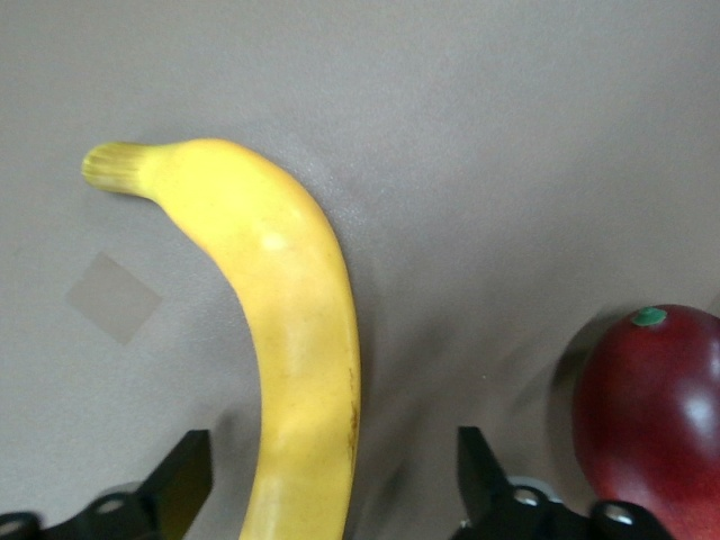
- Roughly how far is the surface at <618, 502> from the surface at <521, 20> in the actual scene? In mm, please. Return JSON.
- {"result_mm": 158}
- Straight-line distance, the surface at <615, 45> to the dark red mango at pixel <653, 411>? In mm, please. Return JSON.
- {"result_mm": 130}
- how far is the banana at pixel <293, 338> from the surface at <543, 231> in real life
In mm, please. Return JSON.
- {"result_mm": 101}
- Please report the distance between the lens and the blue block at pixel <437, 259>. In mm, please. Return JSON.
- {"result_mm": null}
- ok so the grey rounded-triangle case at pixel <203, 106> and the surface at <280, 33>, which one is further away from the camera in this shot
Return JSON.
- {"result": null}
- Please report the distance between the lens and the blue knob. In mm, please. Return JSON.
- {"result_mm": null}
